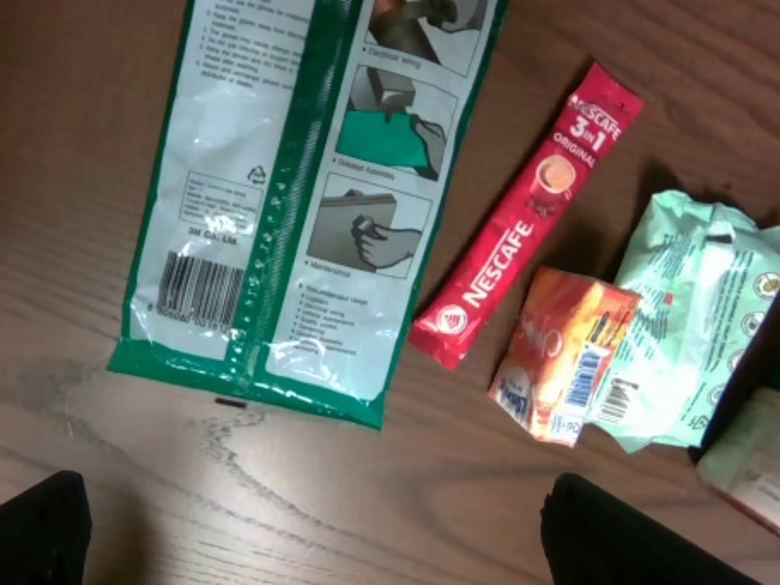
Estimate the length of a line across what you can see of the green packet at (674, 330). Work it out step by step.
Real span ≈ 12.9 cm
Opposite edges: (621, 445), (731, 208)
Apparent span = sqrt((731 - 621)^2 + (445 - 208)^2) = 261 px
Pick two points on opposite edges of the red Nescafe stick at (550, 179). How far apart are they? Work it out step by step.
Real span ≈ 15.5 cm
Opposite edges: (427, 352), (619, 84)
Apparent span = sqrt((619 - 427)^2 + (352 - 84)^2) = 330 px
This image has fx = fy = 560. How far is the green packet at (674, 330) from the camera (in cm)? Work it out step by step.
Depth = focal length * real span / apparent span = 560 * 12.9 / 261 = 27.7 cm
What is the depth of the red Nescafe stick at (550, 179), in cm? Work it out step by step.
Depth = focal length * real span / apparent span = 560 * 15.5 / 330 = 26.3 cm
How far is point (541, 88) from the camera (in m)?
0.26
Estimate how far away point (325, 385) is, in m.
0.27
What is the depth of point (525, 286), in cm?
28.2
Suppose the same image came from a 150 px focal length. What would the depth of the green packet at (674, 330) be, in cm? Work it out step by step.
Depth = focal length * real span / apparent span = 150 * 12.9 / 261 = 7.4 cm
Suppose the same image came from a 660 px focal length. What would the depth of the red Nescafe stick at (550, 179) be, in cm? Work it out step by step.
Depth = focal length * real span / apparent span = 660 * 15.5 / 330 = 31.0 cm
